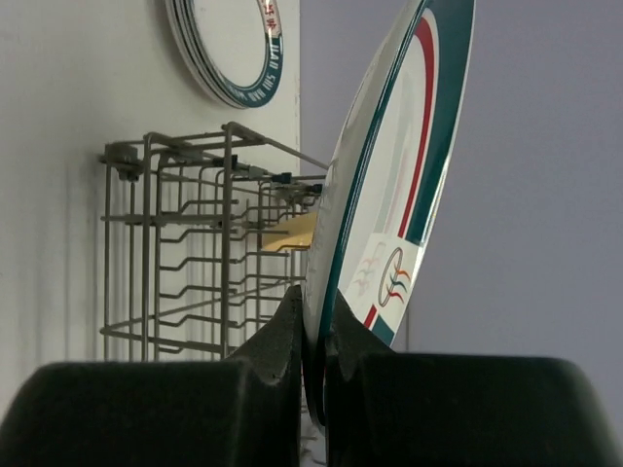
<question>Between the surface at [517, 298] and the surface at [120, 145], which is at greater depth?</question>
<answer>The surface at [517, 298].</answer>
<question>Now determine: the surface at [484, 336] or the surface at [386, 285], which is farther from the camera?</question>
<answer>The surface at [484, 336].</answer>
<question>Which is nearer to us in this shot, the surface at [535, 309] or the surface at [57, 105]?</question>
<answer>The surface at [57, 105].</answer>
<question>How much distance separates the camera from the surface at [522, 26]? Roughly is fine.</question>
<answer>Approx. 22 in.</answer>
